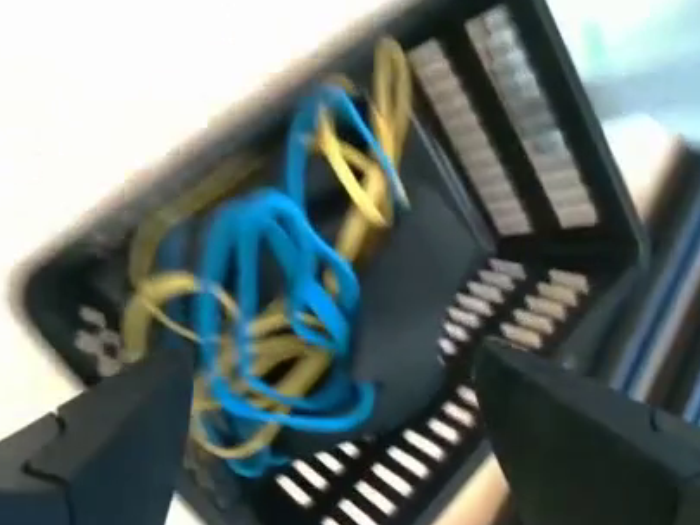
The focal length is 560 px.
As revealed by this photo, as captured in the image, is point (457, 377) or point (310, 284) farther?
point (457, 377)

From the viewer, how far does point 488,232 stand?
221 mm

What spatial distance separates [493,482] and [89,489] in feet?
0.68

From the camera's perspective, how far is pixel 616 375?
24.6 centimetres

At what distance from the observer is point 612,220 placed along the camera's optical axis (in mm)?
191

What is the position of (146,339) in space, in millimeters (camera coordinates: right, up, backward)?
(-51, -19, -136)

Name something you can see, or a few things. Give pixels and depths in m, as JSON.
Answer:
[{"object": "small black basket", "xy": [464, 187], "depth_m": 0.215}]

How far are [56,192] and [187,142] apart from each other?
0.04 metres

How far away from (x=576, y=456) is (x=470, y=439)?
86 millimetres

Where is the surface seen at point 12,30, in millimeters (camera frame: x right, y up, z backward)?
(-88, 61, -139)

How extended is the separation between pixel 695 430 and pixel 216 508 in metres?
0.09

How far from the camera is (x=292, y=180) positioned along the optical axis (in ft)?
0.46

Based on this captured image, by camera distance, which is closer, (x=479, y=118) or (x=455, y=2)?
(x=455, y=2)

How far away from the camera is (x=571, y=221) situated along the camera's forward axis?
0.20 metres

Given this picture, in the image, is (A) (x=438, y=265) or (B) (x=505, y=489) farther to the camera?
(B) (x=505, y=489)

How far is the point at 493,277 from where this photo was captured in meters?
0.21

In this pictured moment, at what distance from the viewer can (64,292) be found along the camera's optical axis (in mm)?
118

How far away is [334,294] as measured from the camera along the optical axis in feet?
0.50
